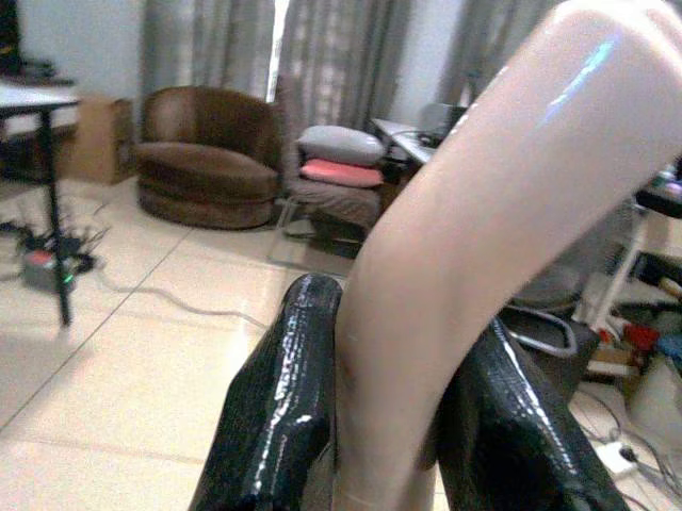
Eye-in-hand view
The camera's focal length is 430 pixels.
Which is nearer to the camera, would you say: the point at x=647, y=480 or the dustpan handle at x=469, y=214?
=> the dustpan handle at x=469, y=214
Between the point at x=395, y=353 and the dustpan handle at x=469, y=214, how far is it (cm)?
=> 2 cm
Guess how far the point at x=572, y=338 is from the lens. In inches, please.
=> 43 in
